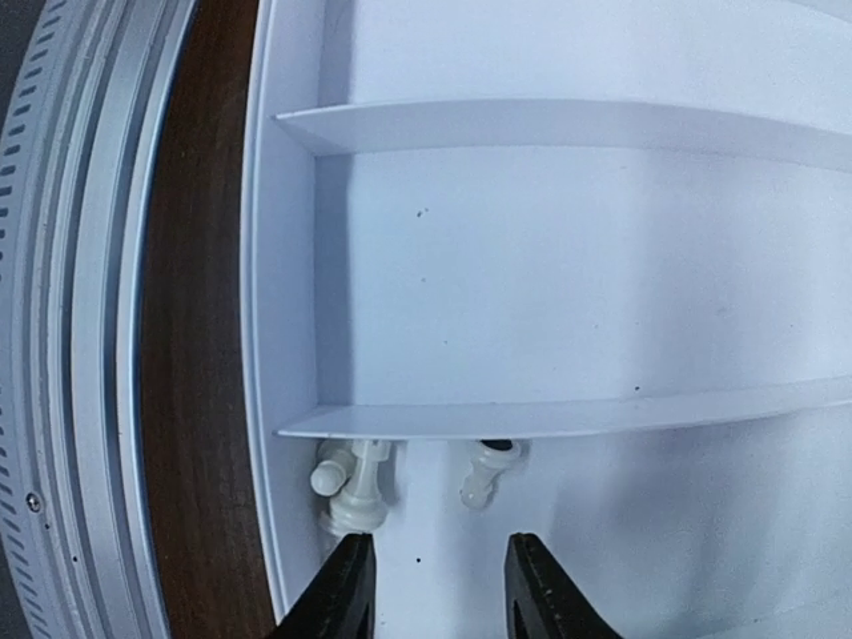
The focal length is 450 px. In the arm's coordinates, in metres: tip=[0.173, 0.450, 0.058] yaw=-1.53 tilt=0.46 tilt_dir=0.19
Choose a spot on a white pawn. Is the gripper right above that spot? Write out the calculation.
White pawn: pixel (493, 455)
Where the gripper would land: (449, 499)
Error right in the picture ≈ 0.014 m
Error up in the picture ≈ 0.014 m
Picture right, in the arm's axes = (cos(yaw), sin(yaw)) = (cos(-1.53), sin(-1.53)) = (0.041, -0.999)
Picture up, in the arm's axes = (-sin(yaw), cos(yaw)) = (0.999, 0.041)
Move = error right · picture right + error up · picture up = 0.014 · (0.041, -0.999) + 0.014 · (0.999, 0.041) = (0.015, -0.013) m
New position = tip + move = (0.173, 0.450) + (0.015, -0.013) = (0.188, 0.437) m
Distance to move = √(0.015² + (-0.013)²) = 0.01985 m
Lined up (within 0.02 m)? 0.01985 < 0.02, so yes
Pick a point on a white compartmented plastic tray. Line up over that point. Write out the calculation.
White compartmented plastic tray: pixel (546, 218)
Where the gripper would land: (449, 499)
Error right in the picture ≈ 0.030 m
Error up in the picture ≈ 0.084 m
Picture right, in the arm's axes = (cos(yaw), sin(yaw)) = (cos(-1.53), sin(-1.53)) = (0.041, -0.999)
Picture up, in the arm's axes = (-sin(yaw), cos(yaw)) = (0.999, 0.041)
Move = error right · picture right + error up · picture up = 0.030 · (0.041, -0.999) + 0.084 · (0.999, 0.041) = (0.085, -0.027) m
New position = tip + move = (0.173, 0.450) + (0.085, -0.027) = (0.258, 0.423) m
Distance to move = √(0.085² + (-0.027)²) = 0.089 m
Lined up before moving (within 0.02 m)? 0.089 ≥ 0.02, so no
